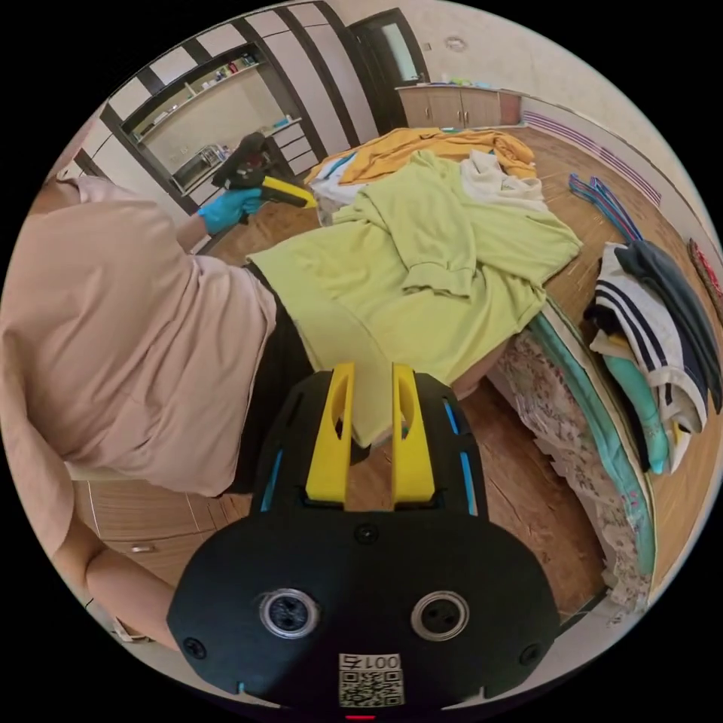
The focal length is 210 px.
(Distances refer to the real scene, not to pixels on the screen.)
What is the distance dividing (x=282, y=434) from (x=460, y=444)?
0.223 ft

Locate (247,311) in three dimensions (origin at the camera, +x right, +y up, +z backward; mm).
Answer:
(-157, 75, -255)

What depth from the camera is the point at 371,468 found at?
2.679 feet

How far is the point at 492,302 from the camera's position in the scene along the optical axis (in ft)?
0.916

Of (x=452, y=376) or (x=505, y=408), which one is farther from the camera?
(x=505, y=408)

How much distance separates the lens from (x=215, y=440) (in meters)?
0.196

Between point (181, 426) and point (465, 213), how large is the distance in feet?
1.932

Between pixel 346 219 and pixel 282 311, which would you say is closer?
pixel 282 311

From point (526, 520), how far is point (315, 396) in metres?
1.024

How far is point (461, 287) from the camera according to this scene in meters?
0.276

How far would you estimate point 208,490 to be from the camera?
8.18 inches

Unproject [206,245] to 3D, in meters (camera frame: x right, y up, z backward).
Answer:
(-2.178, 1.684, -2.156)

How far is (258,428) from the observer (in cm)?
22.4

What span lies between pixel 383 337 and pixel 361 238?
278 millimetres

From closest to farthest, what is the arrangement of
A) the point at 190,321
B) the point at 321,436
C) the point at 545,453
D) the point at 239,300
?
the point at 321,436
the point at 190,321
the point at 239,300
the point at 545,453

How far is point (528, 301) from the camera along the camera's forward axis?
0.270 meters

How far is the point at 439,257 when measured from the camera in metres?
0.326

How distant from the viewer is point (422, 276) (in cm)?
29.7

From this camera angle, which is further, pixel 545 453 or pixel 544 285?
pixel 545 453

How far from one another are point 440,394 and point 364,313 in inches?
7.70

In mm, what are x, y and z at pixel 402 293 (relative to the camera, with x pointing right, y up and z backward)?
(61, 117, -320)

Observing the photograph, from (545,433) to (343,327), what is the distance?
0.547 m

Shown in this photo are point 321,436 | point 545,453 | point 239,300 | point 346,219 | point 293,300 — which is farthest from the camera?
point 545,453
